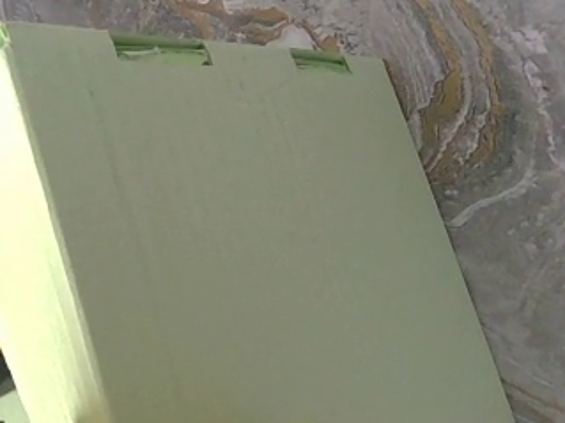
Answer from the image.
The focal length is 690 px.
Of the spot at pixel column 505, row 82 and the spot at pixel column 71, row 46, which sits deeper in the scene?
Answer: The spot at pixel column 505, row 82
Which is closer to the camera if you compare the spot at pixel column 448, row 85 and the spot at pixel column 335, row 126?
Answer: The spot at pixel column 335, row 126
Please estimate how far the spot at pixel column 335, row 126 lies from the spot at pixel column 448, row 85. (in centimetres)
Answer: 3.5 cm
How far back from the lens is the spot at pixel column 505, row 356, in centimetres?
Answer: 15.5 cm
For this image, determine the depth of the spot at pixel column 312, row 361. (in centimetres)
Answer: 10.6 cm
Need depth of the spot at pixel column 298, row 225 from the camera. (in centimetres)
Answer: 11.5 cm
